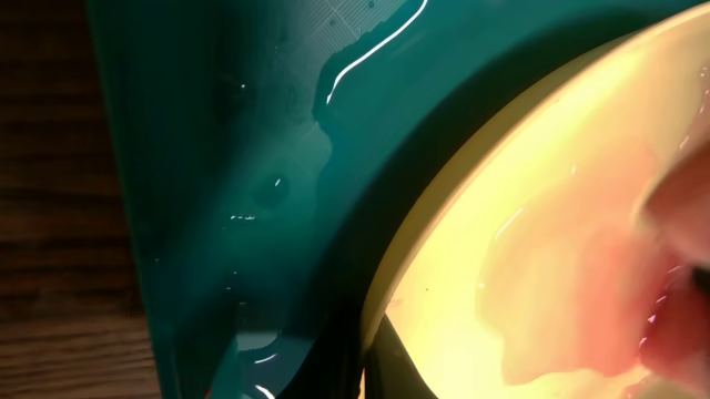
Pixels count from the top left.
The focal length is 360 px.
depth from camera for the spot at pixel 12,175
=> Somewhere near 0.063 metres.
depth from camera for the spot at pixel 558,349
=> Somewhere near 0.119 metres.
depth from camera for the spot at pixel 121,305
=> Somewhere near 0.078 metres.
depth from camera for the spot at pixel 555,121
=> Somewhere near 0.085 metres.
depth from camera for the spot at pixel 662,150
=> Somewhere near 0.099 metres.
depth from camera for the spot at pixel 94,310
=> Somewhere near 0.077 metres.
